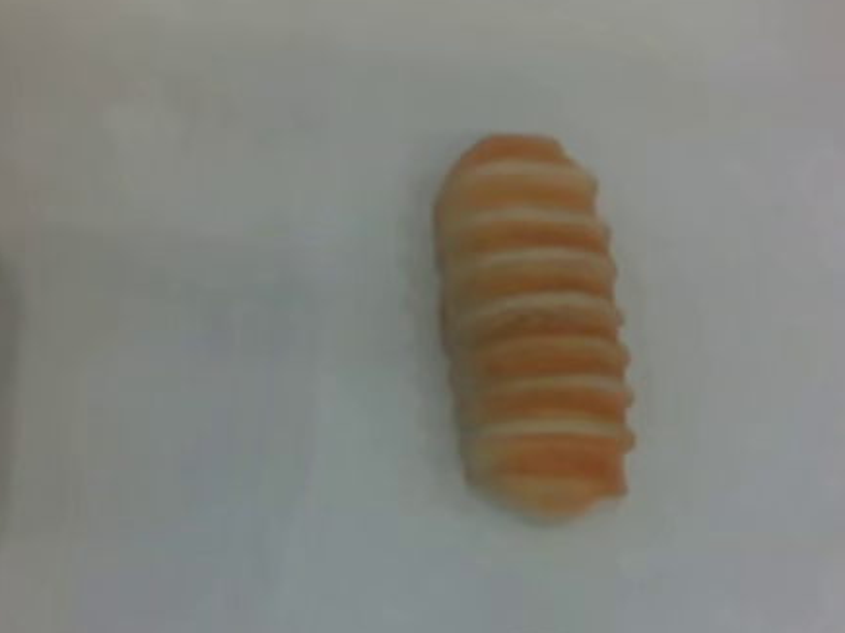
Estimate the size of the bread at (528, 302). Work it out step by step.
True size ≈ 14.6 cm
Opposite edges: (503, 135), (561, 517)
Apparent size = √((561 − 503)² + (517 − 135)²) = 386 px
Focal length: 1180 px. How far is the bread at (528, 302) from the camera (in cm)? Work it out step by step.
Depth = focal length × true size ÷ apparent size = 1180 × 14.6 ÷ 386 = 44.6 cm
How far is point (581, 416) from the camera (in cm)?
39.7
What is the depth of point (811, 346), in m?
0.456
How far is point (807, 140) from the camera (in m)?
0.487
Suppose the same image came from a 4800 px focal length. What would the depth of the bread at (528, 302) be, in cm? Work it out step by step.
Depth = focal length × true size ÷ apparent size = 4800 × 14.6 ÷ 386 = 181.6 cm
